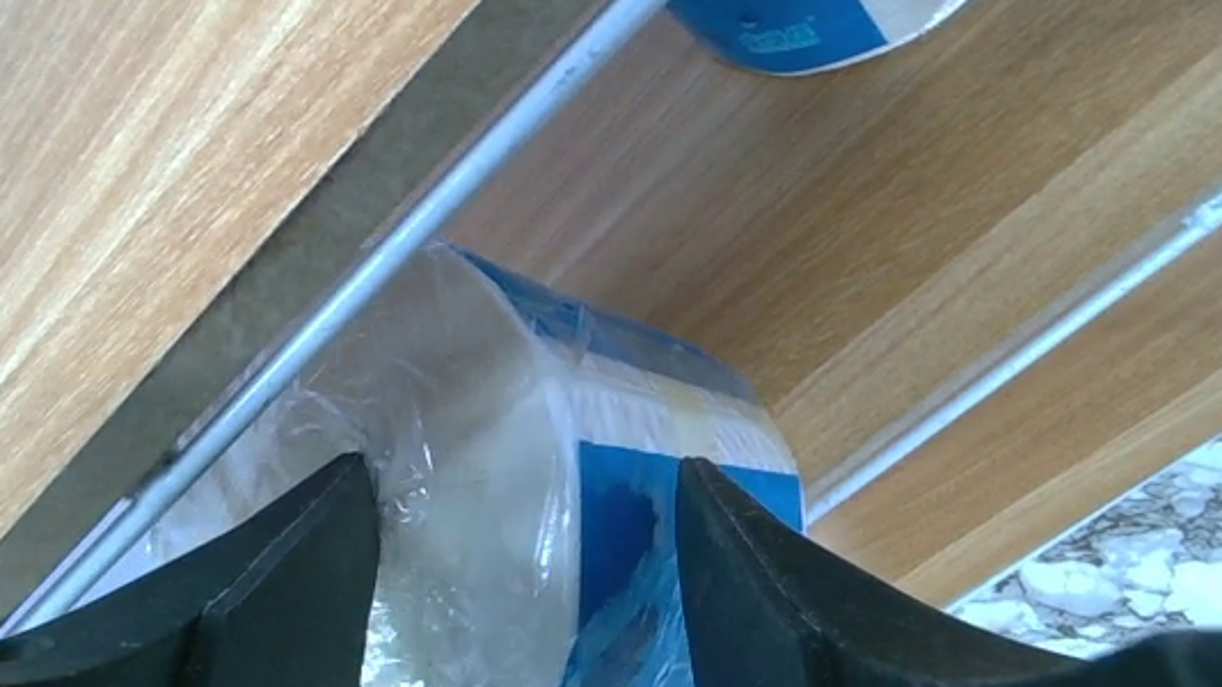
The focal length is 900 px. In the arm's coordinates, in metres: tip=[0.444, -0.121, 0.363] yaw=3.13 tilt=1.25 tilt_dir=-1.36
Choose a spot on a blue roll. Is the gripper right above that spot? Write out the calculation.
Blue roll: pixel (628, 436)
Spot straight below the gripper: (523, 478)
Gap right in the picture ≈ 0.019 m
Gap up in the picture ≈ 0.005 m
Picture right, in the arm's axes = (cos(yaw), sin(yaw)) = (cos(3.13), sin(3.13)) = (-1.000, 0.012)
Picture up, in the arm's axes = (-sin(yaw), cos(yaw)) = (-0.012, -1.000)
Move = gap right × picture right + gap up × picture up = 0.019 × (-1.000, 0.012) + 0.005 × (-0.012, -1.000) = (-0.019, -0.005) m
Goal = tip + move = (0.444, -0.121) + (-0.019, -0.005) = (0.425, -0.126) m
Length of the move = √((-0.019)² + (-0.005)²) = 0.01965 m
Lined up (within 0.02 m)? 0.01965 < 0.02, so yes
